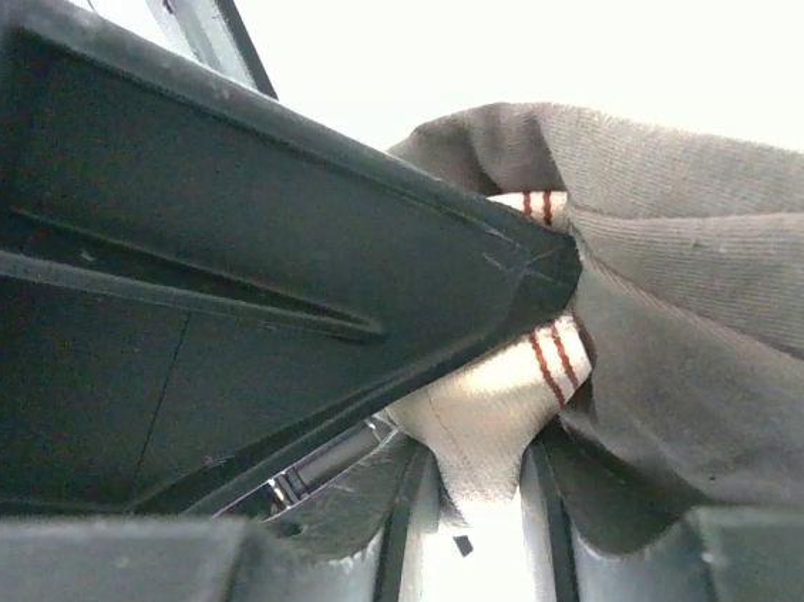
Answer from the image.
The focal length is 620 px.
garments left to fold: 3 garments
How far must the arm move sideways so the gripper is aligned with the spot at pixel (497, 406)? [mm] 4 millimeters to the right.
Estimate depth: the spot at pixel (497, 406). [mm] 111 millimeters.
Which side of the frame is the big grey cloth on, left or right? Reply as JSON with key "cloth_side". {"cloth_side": "right"}
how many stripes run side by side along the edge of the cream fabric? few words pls two stripes
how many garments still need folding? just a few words 3 garments
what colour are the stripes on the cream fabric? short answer dark red
